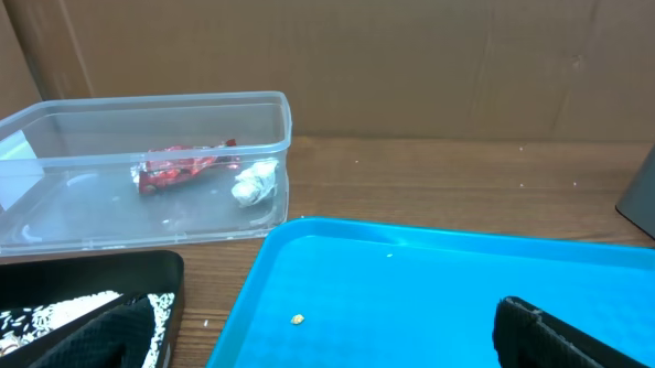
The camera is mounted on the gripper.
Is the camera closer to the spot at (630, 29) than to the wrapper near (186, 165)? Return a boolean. False
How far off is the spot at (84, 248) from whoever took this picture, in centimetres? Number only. 36.1
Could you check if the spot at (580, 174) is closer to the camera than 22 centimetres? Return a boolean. False
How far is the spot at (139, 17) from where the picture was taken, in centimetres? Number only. 53.8
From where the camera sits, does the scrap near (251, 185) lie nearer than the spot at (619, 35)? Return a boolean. True
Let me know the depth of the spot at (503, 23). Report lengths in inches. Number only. 20.5
